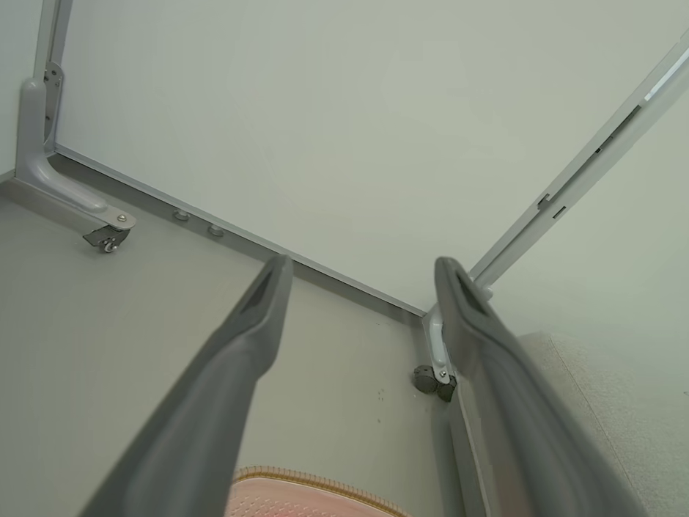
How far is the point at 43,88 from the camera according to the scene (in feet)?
2.021

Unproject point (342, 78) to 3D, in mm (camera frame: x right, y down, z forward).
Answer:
(-3, -348, 708)

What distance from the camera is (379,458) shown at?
0.695m

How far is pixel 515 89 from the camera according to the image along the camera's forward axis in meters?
0.706

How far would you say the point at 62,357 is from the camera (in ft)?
1.808

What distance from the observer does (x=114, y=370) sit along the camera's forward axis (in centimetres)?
57.7

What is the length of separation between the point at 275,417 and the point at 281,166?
0.519 m

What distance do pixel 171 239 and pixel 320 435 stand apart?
1.863ft

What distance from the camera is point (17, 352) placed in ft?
1.716

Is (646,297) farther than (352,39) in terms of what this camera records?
Yes

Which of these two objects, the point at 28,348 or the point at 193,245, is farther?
the point at 193,245

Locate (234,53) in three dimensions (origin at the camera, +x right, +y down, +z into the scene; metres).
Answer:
(-0.205, -0.386, 0.688)

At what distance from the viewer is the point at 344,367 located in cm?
83.6

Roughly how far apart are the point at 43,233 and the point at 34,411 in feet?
1.243

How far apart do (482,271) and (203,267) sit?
27.69 inches

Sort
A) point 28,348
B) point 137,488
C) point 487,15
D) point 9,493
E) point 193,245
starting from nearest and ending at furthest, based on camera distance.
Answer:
1. point 137,488
2. point 9,493
3. point 28,348
4. point 487,15
5. point 193,245

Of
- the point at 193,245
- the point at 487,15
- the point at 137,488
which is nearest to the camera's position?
the point at 137,488

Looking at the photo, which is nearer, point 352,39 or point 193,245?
point 352,39

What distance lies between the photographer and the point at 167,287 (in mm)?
756

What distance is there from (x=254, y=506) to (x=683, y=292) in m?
1.204

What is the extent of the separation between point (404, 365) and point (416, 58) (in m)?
0.716

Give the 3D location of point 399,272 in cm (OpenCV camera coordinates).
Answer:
(14.6, 3.7, 94.9)

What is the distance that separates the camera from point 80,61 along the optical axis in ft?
2.288
